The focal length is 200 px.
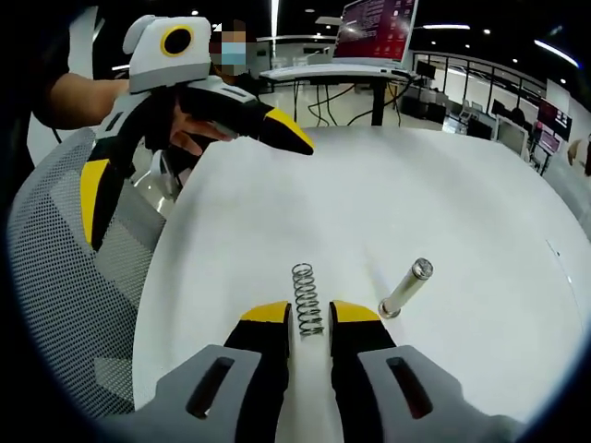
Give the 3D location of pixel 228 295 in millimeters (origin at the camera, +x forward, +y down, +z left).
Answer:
(134, 60, 58)

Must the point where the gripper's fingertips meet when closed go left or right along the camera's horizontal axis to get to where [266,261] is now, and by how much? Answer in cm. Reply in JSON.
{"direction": "left", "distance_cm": 3.5}

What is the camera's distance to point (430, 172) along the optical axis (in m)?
0.265

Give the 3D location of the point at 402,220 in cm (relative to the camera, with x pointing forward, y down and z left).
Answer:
(18.7, 0.3, -10.2)

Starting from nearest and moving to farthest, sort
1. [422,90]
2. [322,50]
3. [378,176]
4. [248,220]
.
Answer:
[248,220] → [378,176] → [422,90] → [322,50]

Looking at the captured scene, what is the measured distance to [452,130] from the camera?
3.396 meters

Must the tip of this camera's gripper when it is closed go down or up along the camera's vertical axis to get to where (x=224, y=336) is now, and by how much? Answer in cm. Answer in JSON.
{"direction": "down", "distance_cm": 2.1}

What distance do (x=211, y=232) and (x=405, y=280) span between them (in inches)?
6.99

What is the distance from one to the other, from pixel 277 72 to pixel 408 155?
0.875 ft

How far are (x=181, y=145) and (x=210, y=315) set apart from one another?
0.181m

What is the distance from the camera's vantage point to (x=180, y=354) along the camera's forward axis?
93mm

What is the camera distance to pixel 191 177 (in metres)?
0.278

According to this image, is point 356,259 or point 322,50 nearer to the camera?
point 356,259

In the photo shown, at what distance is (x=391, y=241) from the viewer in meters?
0.168

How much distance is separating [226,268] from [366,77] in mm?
362

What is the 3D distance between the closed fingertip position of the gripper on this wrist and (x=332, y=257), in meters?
0.049

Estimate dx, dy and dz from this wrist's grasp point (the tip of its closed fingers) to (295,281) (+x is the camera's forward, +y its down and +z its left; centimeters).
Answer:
(1.9, -1.3, 1.1)

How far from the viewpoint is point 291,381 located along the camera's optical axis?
0.288ft

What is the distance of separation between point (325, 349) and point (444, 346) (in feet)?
0.291

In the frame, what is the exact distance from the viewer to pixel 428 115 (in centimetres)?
371.5

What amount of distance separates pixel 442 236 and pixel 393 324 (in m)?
0.112

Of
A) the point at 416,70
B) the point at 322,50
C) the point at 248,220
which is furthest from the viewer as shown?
the point at 322,50

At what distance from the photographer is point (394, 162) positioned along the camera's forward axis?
0.283 metres

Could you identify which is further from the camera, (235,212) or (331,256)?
(235,212)

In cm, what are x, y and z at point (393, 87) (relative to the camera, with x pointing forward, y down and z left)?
(361.5, -316.2, -217.1)

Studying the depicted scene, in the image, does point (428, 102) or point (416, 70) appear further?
point (428, 102)

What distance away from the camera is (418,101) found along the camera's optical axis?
3.559 metres
